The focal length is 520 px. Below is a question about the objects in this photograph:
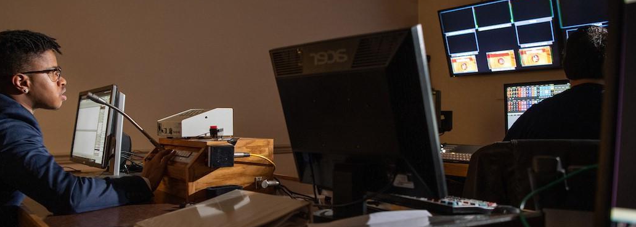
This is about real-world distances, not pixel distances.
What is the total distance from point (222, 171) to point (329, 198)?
55 centimetres

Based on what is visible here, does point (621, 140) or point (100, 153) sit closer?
point (621, 140)

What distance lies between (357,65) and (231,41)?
3125mm

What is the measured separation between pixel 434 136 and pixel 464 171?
2076 mm

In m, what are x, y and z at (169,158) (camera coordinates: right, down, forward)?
(-0.56, 0.17, 1.93)

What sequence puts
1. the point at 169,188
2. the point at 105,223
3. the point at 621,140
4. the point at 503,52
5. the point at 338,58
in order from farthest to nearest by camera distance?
the point at 503,52 → the point at 169,188 → the point at 105,223 → the point at 338,58 → the point at 621,140

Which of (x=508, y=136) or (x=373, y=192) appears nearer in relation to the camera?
(x=373, y=192)

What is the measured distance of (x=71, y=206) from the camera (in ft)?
4.85

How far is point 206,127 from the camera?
2.22 m

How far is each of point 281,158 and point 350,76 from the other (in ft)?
11.1

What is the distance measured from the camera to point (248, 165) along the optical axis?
6.25ft

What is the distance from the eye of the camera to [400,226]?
80 centimetres

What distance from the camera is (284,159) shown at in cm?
429

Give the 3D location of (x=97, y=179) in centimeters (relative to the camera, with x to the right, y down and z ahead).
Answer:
(-69, 21, 162)

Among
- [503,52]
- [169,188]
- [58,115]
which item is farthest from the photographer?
[503,52]

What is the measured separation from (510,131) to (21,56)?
185 cm

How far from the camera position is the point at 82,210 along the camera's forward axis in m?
1.52

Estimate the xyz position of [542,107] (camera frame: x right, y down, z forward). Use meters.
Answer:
(0.87, -0.03, 1.99)

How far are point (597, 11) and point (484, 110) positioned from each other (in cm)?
137

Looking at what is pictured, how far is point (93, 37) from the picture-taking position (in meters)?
3.32

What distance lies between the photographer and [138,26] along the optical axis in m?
3.49

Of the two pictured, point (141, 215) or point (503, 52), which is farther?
point (503, 52)

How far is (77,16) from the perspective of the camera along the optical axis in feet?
10.7
